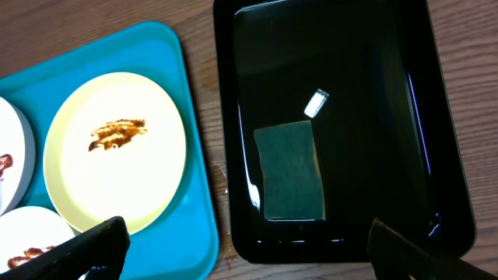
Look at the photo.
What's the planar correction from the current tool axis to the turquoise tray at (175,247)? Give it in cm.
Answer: 7.9 left, 15.1 down
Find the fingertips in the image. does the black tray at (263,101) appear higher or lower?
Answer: Higher
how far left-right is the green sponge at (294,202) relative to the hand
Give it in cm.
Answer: 4.6 right
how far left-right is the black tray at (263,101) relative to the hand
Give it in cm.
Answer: 1.6 right
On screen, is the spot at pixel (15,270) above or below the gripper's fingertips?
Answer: Below
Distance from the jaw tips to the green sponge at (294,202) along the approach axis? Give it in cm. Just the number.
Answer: 12.8
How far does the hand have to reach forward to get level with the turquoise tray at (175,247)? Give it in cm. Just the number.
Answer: 12.8
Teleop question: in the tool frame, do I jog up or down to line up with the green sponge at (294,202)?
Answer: down
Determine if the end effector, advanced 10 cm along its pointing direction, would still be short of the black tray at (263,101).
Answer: Yes
